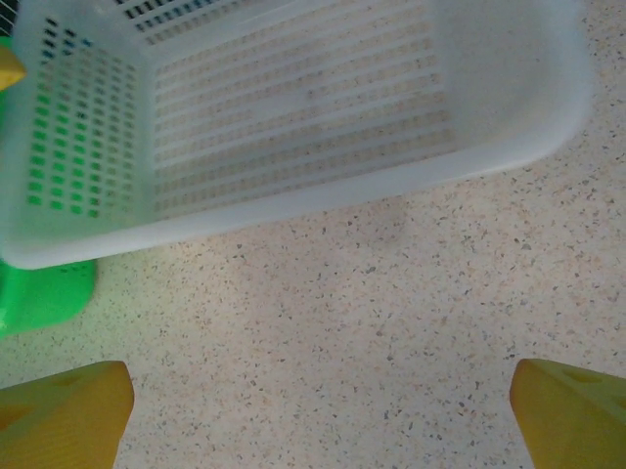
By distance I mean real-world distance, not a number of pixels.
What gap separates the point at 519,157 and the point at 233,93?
25.6 centimetres

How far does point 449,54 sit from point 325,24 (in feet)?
0.37

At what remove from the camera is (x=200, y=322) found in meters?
0.31

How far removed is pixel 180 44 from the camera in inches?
14.47

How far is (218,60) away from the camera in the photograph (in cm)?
35.2

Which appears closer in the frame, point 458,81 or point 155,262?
point 458,81

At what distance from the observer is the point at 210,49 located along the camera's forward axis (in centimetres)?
35.6

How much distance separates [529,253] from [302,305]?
6.15 inches

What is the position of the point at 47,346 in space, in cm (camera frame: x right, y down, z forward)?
(-24.8, 10.0, 35.2)

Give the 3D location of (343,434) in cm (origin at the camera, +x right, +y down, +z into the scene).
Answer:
(2.0, 13.1, 25.4)

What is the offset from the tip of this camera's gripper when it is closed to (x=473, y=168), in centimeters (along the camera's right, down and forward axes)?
(6.9, -6.5, 7.5)

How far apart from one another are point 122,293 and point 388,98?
0.913 ft

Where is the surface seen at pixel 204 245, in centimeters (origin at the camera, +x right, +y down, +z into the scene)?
(-9.2, 0.6, 32.0)

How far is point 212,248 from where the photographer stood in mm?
317

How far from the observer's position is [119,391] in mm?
90

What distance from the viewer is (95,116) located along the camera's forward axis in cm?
31.1

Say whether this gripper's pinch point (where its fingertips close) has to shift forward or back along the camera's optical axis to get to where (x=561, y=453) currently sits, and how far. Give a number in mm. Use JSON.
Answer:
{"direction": "back", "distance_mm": 17}

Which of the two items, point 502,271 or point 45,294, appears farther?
point 45,294

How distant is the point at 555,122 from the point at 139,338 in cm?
32.6

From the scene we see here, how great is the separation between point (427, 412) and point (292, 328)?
0.348 ft

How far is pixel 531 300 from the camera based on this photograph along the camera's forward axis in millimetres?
236

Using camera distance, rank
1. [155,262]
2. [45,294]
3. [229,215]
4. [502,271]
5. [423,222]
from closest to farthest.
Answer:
[229,215] < [502,271] < [423,222] < [45,294] < [155,262]

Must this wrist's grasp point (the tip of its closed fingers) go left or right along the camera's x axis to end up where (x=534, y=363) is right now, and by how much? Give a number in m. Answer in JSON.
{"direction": "right", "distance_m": 0.048}

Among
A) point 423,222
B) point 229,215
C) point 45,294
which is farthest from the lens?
point 45,294

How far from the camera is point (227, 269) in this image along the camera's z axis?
30.9 centimetres

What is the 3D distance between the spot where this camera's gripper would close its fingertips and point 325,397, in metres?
0.19

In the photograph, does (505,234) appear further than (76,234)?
No
